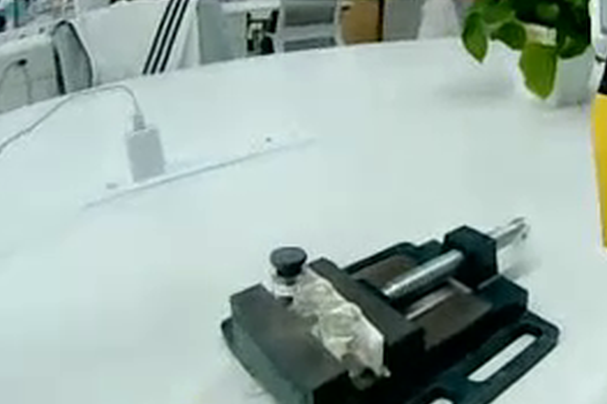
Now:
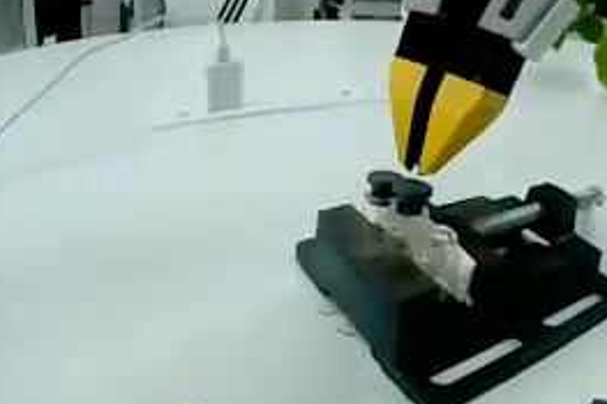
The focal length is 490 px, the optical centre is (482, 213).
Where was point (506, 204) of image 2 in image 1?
[425, 253]
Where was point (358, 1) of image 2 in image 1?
[289, 27]
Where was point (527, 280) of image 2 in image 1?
[452, 332]
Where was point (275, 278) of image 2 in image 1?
[204, 362]
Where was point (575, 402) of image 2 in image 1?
out of view
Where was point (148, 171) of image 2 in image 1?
[79, 256]
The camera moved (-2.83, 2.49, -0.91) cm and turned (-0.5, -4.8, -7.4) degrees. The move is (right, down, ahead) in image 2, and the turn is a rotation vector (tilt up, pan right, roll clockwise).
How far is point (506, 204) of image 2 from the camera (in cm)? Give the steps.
In image 1: (425, 253)
Lens distortion: small
Without the rotation = (425, 253) rotated by (0.5, 4.8, 7.4) degrees = (462, 243)
Disparity in x = 462 - 506 = -44 px
Pixels from centre = 462 - 482 = -20 px
Depth = (focal length · move right - pixels from centre · move ahead) / disparity = (490 · (-2.83) - (-20) · (-0.91)) / (-44) = (-1386.7 - 18.2) / (-44) = -1404.9 / (-44) = 31.9 cm
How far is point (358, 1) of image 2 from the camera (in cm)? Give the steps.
In image 1: (289, 27)
Lens distortion: too large to triangulate
Estimated depth ≈ 281.4 cm
